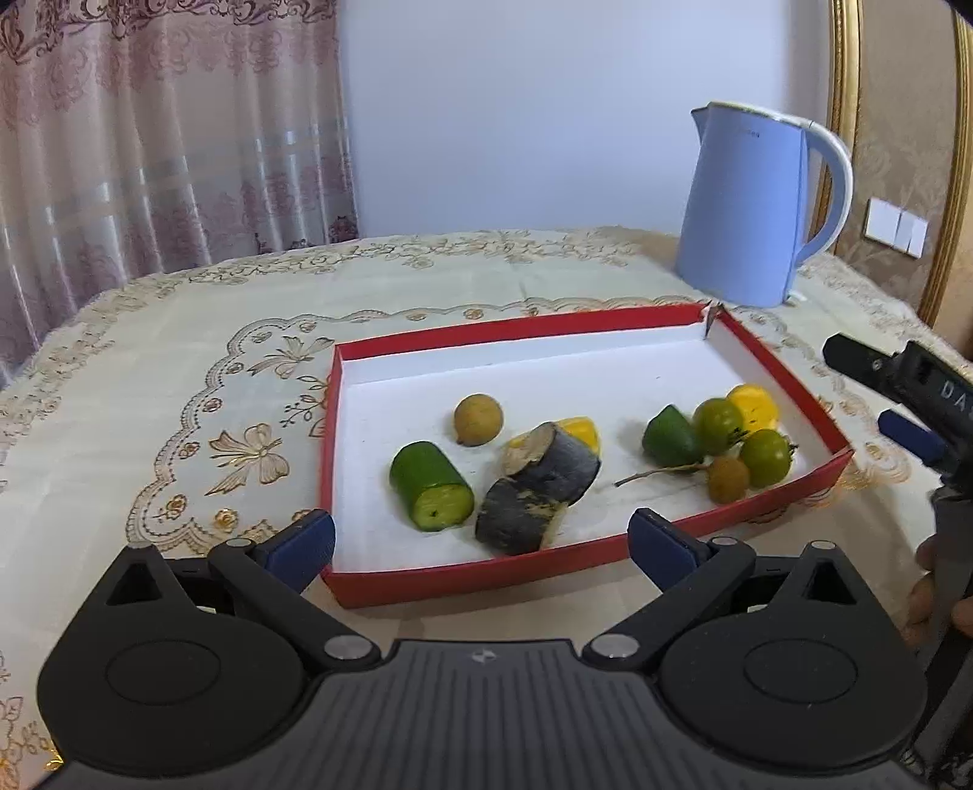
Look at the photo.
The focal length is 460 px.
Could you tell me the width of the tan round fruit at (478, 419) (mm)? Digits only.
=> 31
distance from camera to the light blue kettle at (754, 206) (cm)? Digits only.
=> 39.5
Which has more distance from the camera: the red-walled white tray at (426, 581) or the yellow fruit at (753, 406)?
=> yellow fruit
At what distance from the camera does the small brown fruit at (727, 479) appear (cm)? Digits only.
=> 22.6
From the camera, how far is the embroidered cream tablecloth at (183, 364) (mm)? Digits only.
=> 363
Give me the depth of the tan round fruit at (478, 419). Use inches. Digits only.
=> 10.3
